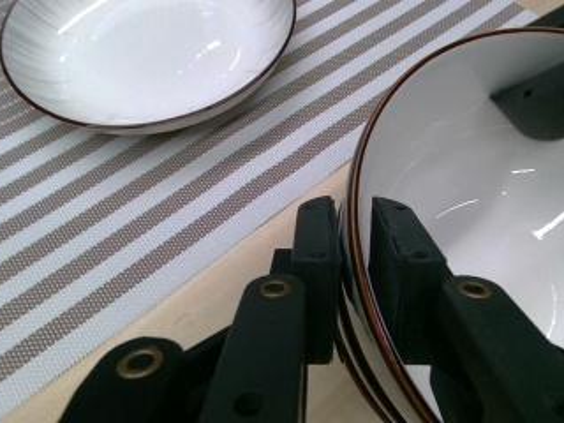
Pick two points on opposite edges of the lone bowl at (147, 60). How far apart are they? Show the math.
True size ≈ 15.7 cm
Edges: (2, 67), (274, 67)
Size in the image = 274 - 2 = 272 px
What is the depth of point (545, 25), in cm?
11.8
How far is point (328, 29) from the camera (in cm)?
28.1
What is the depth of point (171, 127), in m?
0.211
